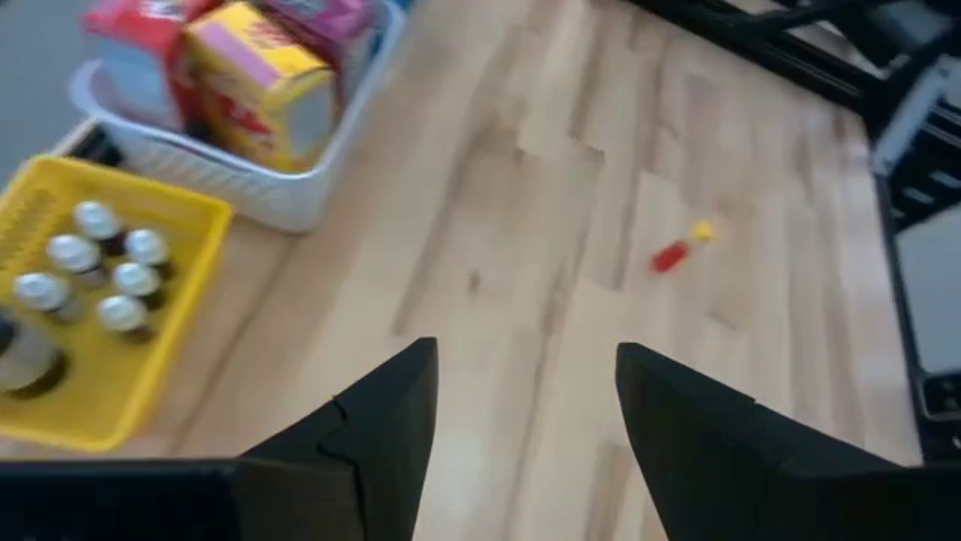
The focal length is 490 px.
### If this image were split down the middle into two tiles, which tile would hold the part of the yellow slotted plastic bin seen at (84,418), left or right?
Left.

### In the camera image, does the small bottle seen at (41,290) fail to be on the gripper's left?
No.

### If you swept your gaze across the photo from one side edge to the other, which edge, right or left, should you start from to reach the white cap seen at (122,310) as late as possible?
Right.

